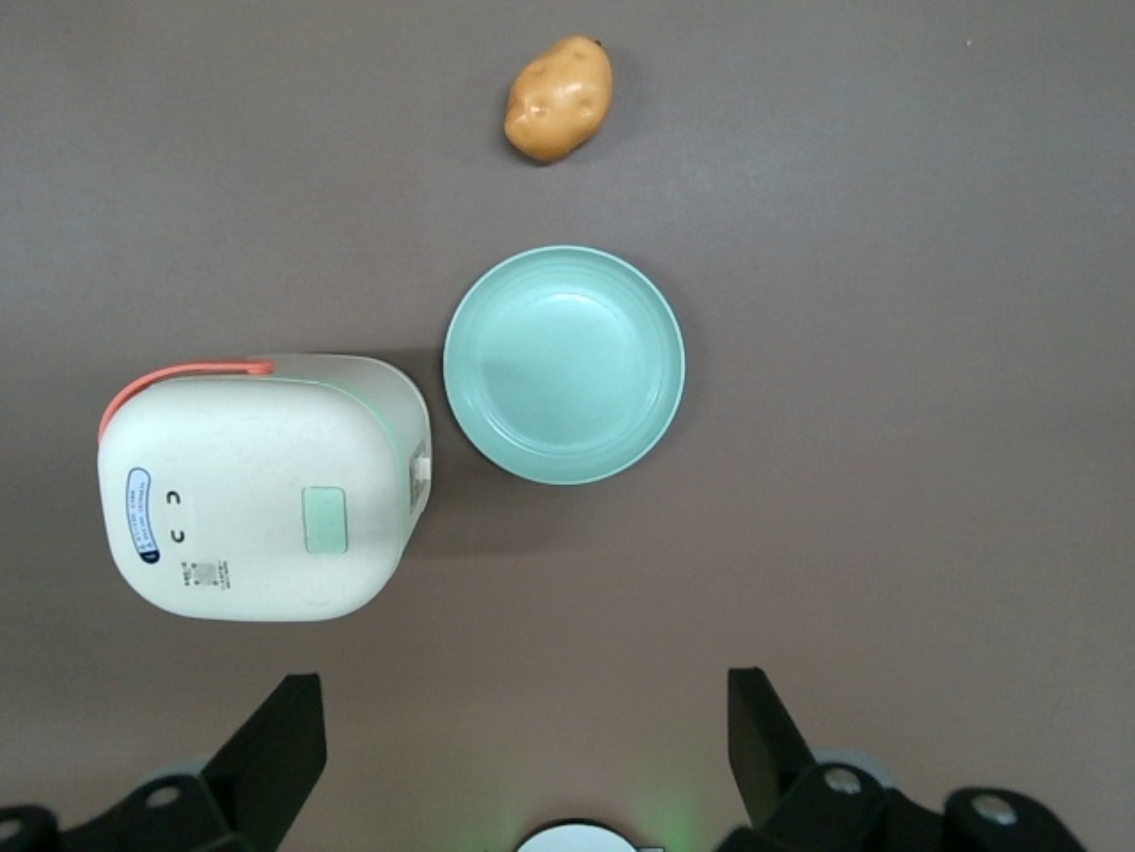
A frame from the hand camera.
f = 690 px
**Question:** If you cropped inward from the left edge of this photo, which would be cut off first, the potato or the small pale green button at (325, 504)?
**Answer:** The small pale green button.

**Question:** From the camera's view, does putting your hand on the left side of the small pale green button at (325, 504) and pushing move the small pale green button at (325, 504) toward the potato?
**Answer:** Yes.

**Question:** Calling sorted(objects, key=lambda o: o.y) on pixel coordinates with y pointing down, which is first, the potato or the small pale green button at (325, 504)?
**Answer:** The potato.

